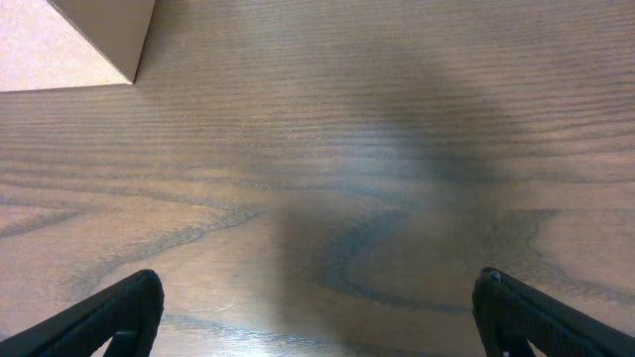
(1) How do I reposition the tool tip sideways and up or down so it's aimed at the box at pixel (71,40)? In cm, please.
Solution: left: 14.9 and up: 6.7
